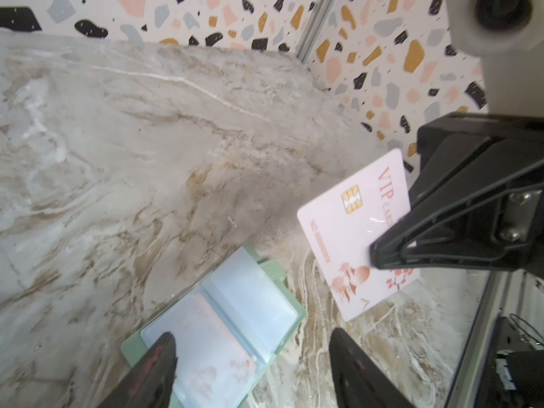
**Question:** In this picture, how far from the camera is the point at <341, 333>? Tell me briefly.
**Answer:** About 89 mm from the camera.

**Question:** In this picture, how far from the camera is the point at <242, 364>? Tell me briefly.
**Answer:** About 203 mm from the camera.

**Question:** In this picture, how far from the camera is the point at <173, 170>? Tell me briefly.
**Answer:** About 299 mm from the camera.

**Question:** In this picture, how far from the camera is the point at <72, 267>? Tell me briefly.
**Answer:** About 192 mm from the camera.

**Question:** In this picture, how far from the camera is the point at <278, 111>? Tell me briefly.
**Answer:** About 497 mm from the camera.

**Question:** In this picture, how far from the camera is the point at <278, 368>? Tell me briefly.
**Answer:** About 223 mm from the camera.

**Question:** Does the gap between the lens and the point at <390, 39> exceed 950 mm?
**Answer:** no

**Question:** The point at <278, 368> from the point at <173, 170>, distance? Tell me briefly.
**Answer:** Roughly 251 mm.

